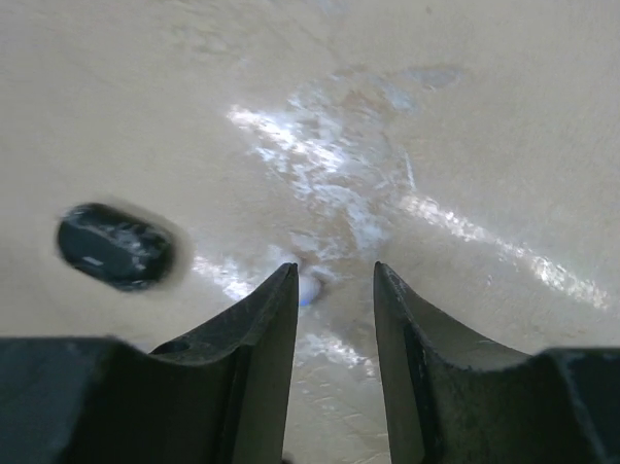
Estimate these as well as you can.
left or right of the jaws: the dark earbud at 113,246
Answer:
Left.
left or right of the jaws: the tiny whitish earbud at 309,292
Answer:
Left.
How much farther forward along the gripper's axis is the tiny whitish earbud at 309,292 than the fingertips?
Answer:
Approx. 2.8 cm.
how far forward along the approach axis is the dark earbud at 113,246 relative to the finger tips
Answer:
Approx. 4.2 cm.
